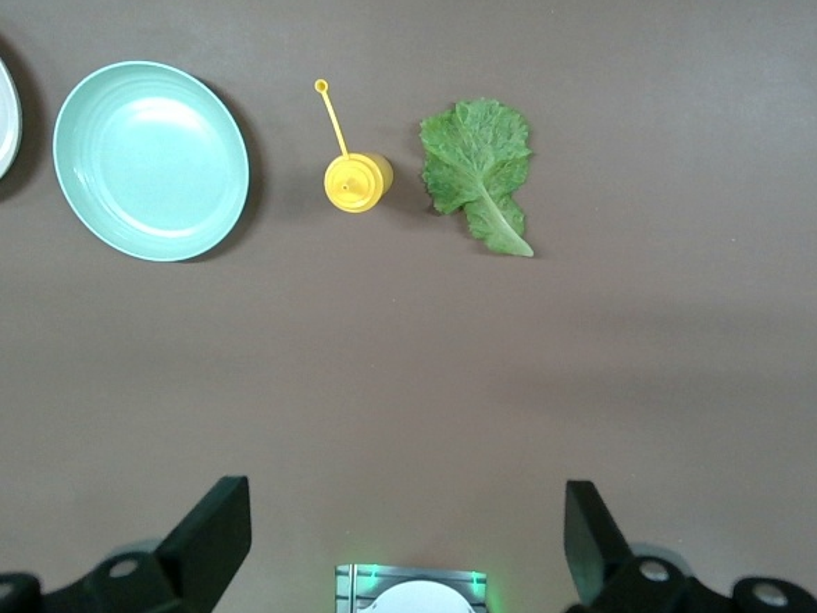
Operator: The yellow squeeze bottle is on the left or the right of the end effector? Tell me briefly.
Robot: That's left.
Operator: What's the range from the camera to the yellow squeeze bottle? Tell me briefly.
Robot: It's about 42.4 centimetres away.
